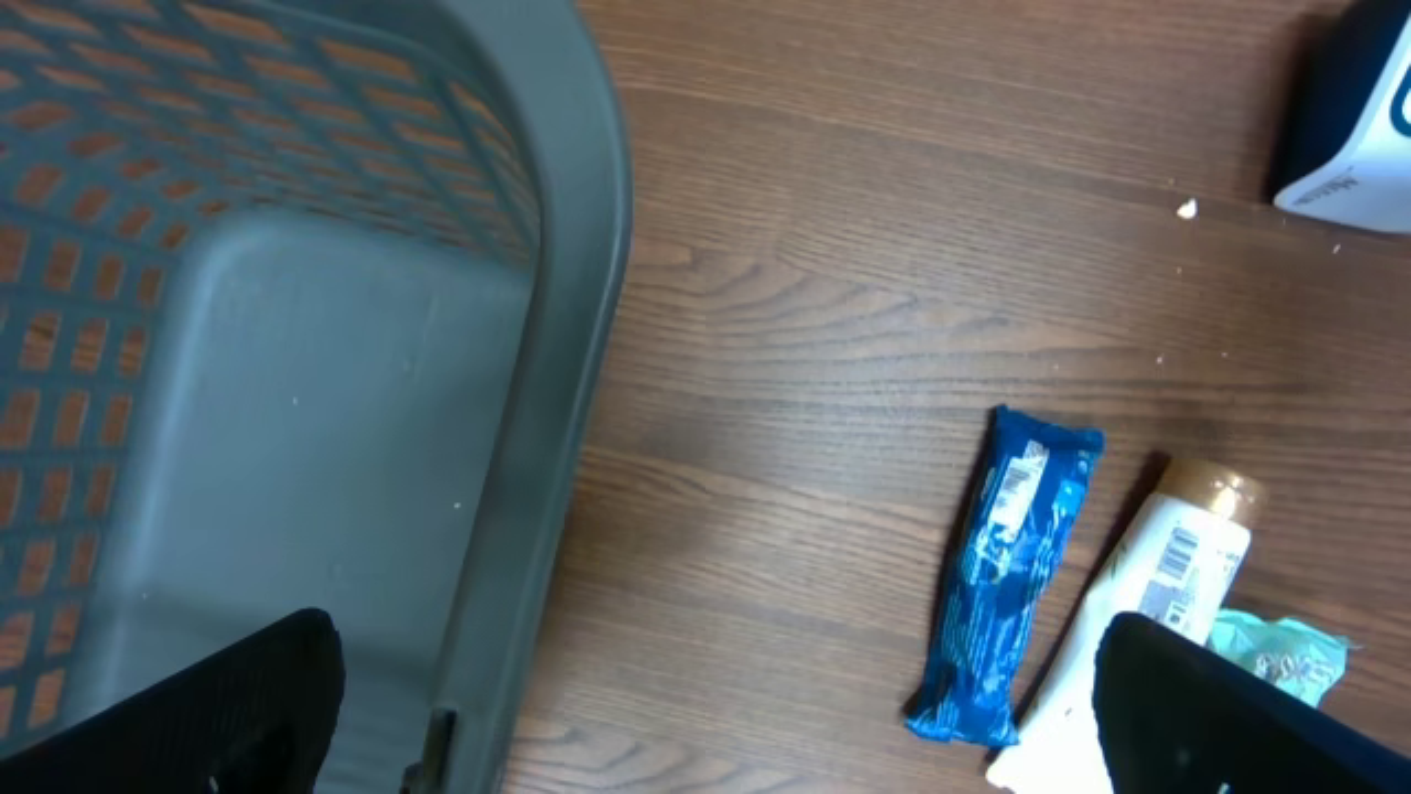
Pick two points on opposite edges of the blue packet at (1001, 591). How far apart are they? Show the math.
True size: about 17.8 cm
Edge pixels: (958, 738), (1051, 425)
Apparent size = sqrt((1051 - 958)^2 + (738 - 425)^2) = 327 px
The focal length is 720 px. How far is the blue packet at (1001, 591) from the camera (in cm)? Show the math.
Distance from the camera = focal length * true size / apparent size = 720 * 17.8 / 327 = 39.2 cm
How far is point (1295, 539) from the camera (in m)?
0.411
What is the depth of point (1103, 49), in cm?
41.4
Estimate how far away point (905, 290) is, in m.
0.414
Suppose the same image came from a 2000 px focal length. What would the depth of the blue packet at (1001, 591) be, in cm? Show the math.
Distance from the camera = focal length * true size / apparent size = 2000 * 17.8 / 327 = 108.9 cm
